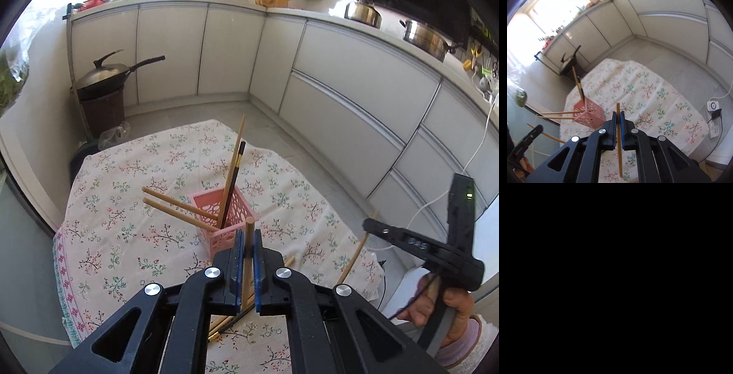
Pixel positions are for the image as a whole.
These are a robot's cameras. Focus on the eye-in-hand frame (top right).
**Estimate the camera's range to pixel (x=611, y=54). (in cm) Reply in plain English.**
The camera sees pixel (x=611, y=54) at a depth of 122.3 cm.

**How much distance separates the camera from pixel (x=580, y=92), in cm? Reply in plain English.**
Pixel (x=580, y=92) has a depth from the camera of 27.3 cm.

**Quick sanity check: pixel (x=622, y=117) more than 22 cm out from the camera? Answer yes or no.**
No.

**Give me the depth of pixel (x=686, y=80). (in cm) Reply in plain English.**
The camera sees pixel (x=686, y=80) at a depth of 46.2 cm.

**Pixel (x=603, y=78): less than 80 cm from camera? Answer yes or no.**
Yes.

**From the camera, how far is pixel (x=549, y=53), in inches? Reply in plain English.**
In this image, the depth of pixel (x=549, y=53) is roughly 33.0 in.

